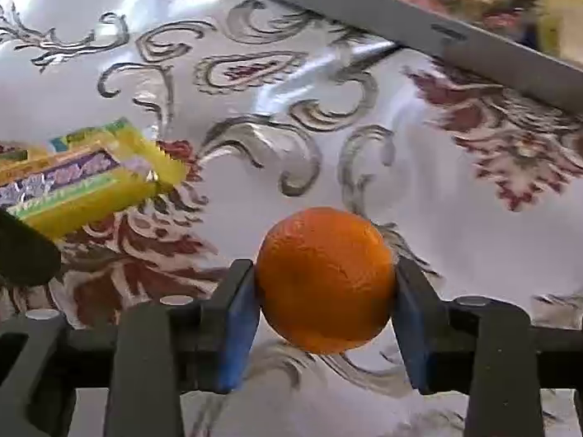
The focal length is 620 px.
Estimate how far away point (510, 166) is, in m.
0.35
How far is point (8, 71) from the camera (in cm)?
35.1
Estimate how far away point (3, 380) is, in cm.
7.0
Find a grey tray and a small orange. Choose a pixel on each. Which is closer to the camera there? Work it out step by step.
Grey tray: pixel (449, 43), depth ≈ 41.2 cm
Small orange: pixel (325, 279), depth ≈ 13.0 cm
Depths: 13.0 < 41.2
Answer: small orange
